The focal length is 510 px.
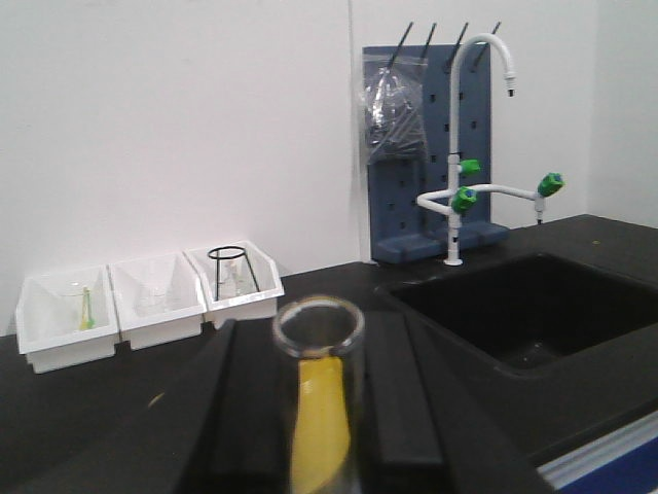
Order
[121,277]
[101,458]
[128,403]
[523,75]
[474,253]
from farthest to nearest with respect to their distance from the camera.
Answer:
[523,75]
[474,253]
[121,277]
[128,403]
[101,458]

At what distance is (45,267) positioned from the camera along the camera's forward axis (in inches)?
41.07

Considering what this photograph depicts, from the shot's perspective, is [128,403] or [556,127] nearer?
[128,403]

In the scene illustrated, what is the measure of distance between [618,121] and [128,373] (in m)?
1.52

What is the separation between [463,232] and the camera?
4.583ft

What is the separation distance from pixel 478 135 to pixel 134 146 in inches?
35.72

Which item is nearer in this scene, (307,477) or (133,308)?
(307,477)

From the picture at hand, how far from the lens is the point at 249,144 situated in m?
1.17

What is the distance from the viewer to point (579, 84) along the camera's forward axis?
1580mm

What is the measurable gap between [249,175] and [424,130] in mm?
449

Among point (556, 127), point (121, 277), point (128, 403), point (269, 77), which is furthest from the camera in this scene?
point (556, 127)

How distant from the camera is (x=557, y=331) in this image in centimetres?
133.3

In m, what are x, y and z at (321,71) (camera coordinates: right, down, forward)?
(0.009, -0.365, 1.213)

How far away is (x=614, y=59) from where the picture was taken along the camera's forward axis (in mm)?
1540

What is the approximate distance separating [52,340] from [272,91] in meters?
0.68

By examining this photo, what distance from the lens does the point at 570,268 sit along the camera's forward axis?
4.176 ft

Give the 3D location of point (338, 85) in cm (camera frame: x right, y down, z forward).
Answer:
(5.2, -33.9, 123.9)

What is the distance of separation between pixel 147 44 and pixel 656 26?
135.0 cm

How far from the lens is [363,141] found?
1278 millimetres

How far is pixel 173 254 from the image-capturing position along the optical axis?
1.14 metres

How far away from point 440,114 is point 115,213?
844 mm

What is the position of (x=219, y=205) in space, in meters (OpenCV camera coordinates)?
(-0.226, -0.045, 1.172)
